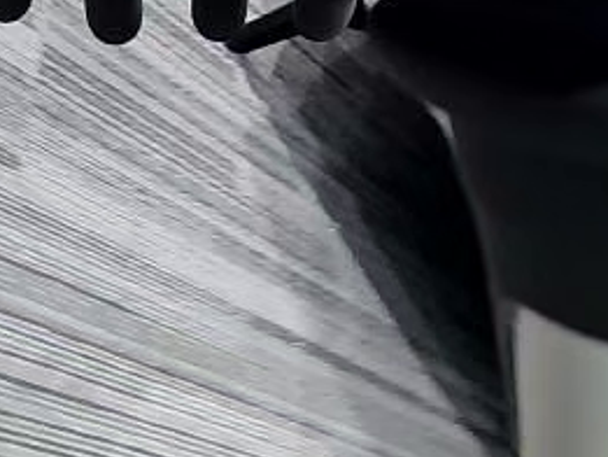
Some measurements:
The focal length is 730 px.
What's the range from the camera to the spot at pixel (569, 259)? Use a full sentence.
Answer: The distance from the camera to the spot at pixel (569, 259) comes out to 0.074m.
Tell me the distance from the viewpoint to the spot at pixel (341, 213). Use a full sentence.
Answer: The estimated depth of the spot at pixel (341, 213) from the camera is 0.682m.
If I drew a straight line from the spot at pixel (10, 437) to the spot at pixel (341, 213), how long would it be? Use a full sentence.
Answer: The spot at pixel (341, 213) lies at a distance from the spot at pixel (10, 437) of about 0.413m.
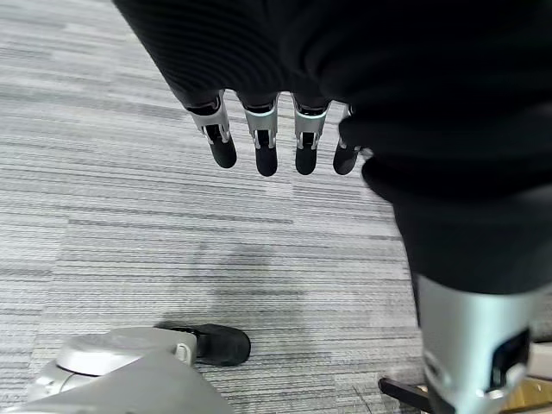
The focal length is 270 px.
What's the range from the camera to the spot at pixel (191, 45)? Use a full sentence.
Answer: The distance from the camera to the spot at pixel (191, 45) comes out to 0.074m.
Tell me the distance from the viewpoint to the spot at pixel (479, 381). Use a full sentence.
Answer: The estimated depth of the spot at pixel (479, 381) from the camera is 0.073m.
If I drew a straight line from the spot at pixel (271, 76) to the spot at pixel (167, 133), how long would it be? Use a full sentence.
Answer: The spot at pixel (167, 133) lies at a distance from the spot at pixel (271, 76) of about 0.647m.
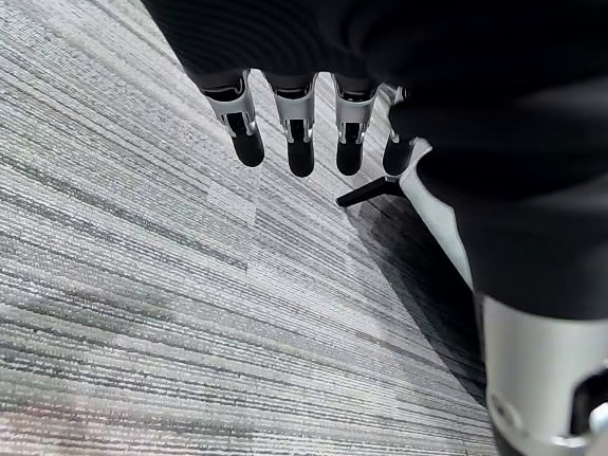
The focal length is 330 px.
What's the range from the camera to the spot at pixel (15, 279)? Use a full sentence.
Answer: The distance from the camera to the spot at pixel (15, 279) comes out to 0.242m.
Tell me the distance from the viewpoint to the spot at pixel (527, 452). Use a full sentence.
Answer: The estimated depth of the spot at pixel (527, 452) from the camera is 0.075m.
If I drew a straight line from the spot at pixel (45, 52) to the spot at pixel (15, 279), how long would it be? Use a full sentence.
Answer: The spot at pixel (15, 279) lies at a distance from the spot at pixel (45, 52) of about 0.243m.
